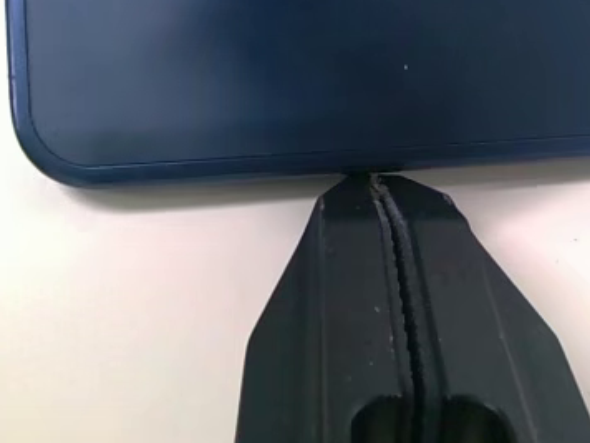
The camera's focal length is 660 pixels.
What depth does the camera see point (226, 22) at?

Around 8.9cm

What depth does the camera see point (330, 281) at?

Around 6.8cm

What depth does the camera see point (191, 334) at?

Around 10.2cm

